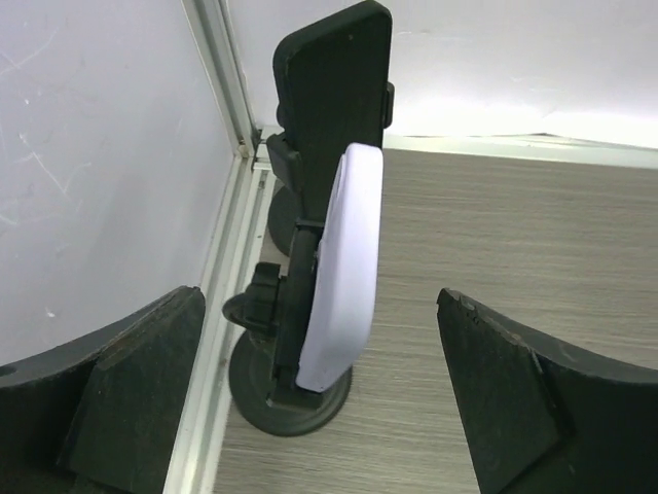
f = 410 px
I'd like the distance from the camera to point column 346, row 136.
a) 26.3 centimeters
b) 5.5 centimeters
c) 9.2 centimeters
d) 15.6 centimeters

a)

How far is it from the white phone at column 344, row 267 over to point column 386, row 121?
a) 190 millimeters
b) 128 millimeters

a)

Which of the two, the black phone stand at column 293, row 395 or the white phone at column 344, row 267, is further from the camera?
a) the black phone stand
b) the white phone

a)

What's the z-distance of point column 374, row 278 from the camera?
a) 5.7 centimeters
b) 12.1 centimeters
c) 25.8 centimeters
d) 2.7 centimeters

b)

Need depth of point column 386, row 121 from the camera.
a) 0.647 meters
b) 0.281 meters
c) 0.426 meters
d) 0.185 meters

b)

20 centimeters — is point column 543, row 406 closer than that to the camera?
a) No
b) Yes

b)

